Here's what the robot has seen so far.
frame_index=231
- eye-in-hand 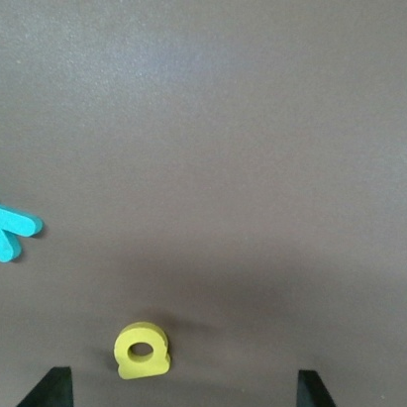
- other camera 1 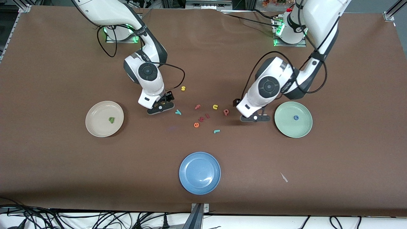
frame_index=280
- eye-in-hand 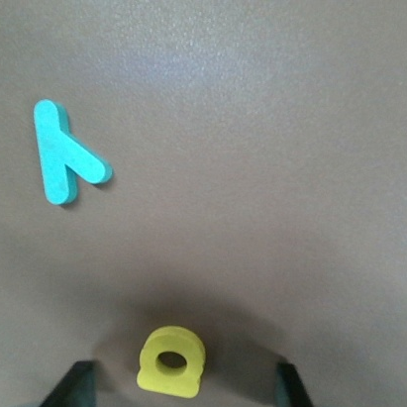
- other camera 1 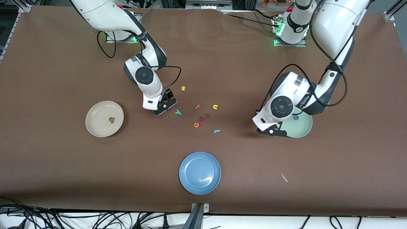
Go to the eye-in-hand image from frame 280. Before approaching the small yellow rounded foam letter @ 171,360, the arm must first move 6 millimetres to the left and 13 millimetres up.
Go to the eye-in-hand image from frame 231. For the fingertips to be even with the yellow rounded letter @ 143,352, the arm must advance 23 millimetres.
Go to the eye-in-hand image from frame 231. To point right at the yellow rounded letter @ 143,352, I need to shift 23 millimetres to the left and 2 millimetres up.
